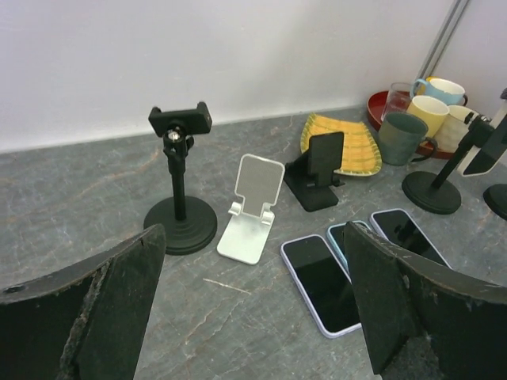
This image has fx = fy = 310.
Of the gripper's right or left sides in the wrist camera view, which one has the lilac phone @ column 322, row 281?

Right

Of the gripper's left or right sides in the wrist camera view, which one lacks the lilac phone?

Left

